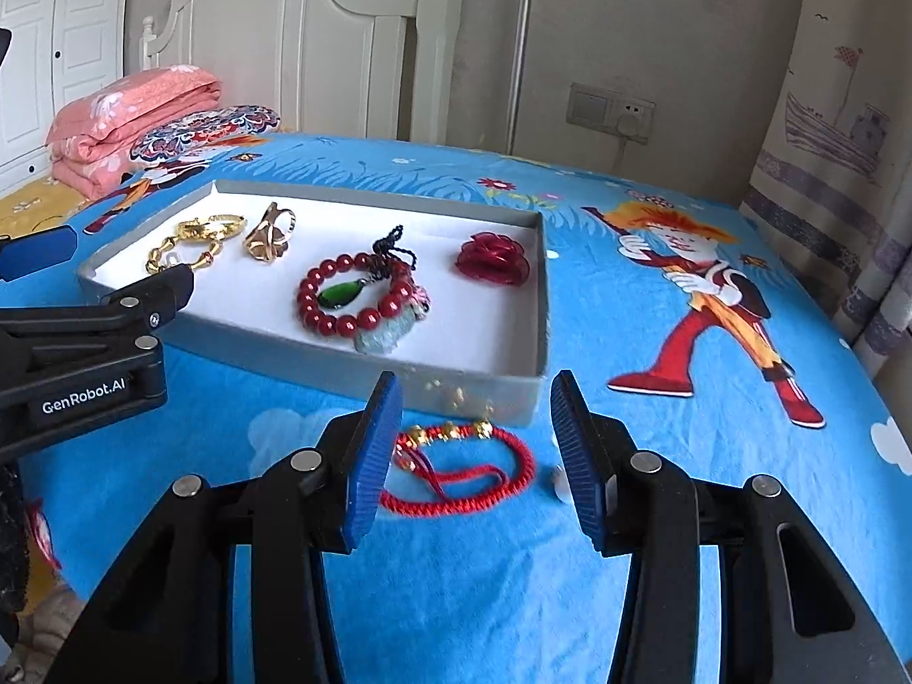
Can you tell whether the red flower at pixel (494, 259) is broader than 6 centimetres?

no

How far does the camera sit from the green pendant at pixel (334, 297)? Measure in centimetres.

around 22.6 centimetres

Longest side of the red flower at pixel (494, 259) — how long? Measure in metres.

around 0.046 metres

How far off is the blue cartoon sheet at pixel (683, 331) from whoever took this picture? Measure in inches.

around 9.8 inches

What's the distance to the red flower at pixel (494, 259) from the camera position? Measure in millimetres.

around 255 millimetres

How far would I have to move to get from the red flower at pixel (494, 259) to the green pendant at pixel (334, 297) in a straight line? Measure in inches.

around 3.9 inches

